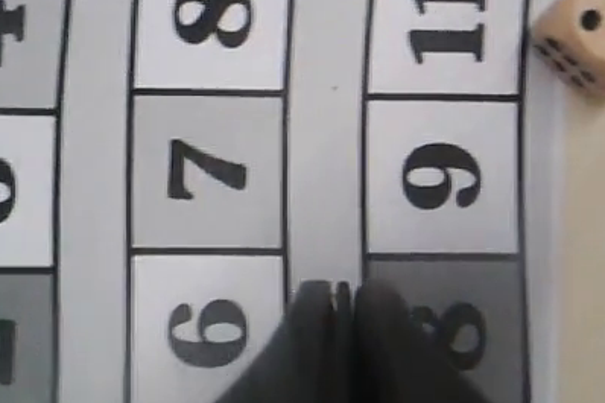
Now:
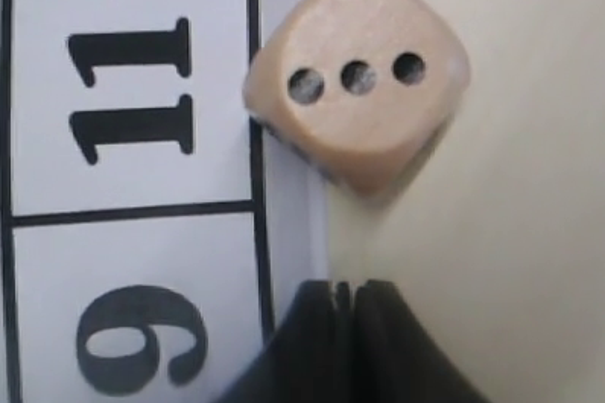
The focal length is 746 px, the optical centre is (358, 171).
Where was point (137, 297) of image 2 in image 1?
[442, 149]
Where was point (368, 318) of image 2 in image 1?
on the gripper
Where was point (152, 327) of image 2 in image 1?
[448, 169]
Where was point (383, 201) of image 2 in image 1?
[602, 102]
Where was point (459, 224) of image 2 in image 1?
out of view
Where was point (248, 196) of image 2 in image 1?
[515, 92]
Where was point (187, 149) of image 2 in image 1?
[479, 59]
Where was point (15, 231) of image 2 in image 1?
[370, 103]
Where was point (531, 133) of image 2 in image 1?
out of view
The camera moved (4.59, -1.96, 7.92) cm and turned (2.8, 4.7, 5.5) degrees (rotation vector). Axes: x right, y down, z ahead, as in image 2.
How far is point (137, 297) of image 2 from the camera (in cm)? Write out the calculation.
Same point in image 1: (442, 149)
Lens distortion: small
Corrected for the turn = (442, 149) rotated by (-2.8, -4.7, -5.5) degrees = (380, 180)
Shift in x = 380 - 137 = 243 px
Pixels from centre = 380 - 358 = 22 px
Depth = (focal length · move right - pixels from centre · move ahead) / shift = (746 · 4.59 - 22 · 7.92) / 243 = (3424.14 - 174.24) / 243 = 3249.9 / 243 = 13.4 cm
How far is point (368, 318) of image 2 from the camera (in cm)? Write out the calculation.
Same point in image 1: it moves with the camera, so can't triangulate
Estimated depth ≈ 10.1 cm
